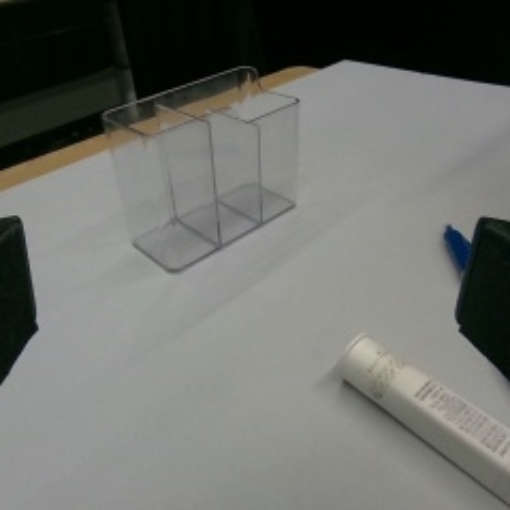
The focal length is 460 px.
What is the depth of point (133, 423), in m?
0.229
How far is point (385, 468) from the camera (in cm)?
19.8
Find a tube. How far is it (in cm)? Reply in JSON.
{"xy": [479, 442], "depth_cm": 18.2}
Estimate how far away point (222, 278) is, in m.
0.314
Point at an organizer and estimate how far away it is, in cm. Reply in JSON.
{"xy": [201, 139], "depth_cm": 28.1}
